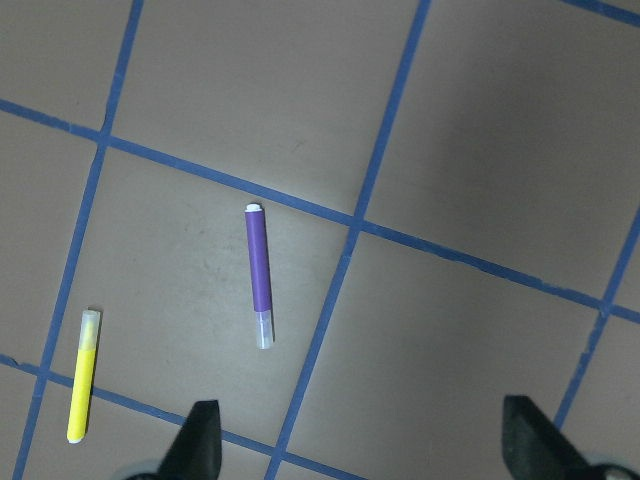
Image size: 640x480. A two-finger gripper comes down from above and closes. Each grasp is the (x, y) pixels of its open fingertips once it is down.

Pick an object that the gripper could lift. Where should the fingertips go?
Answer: [[240, 277], [280, 275]]

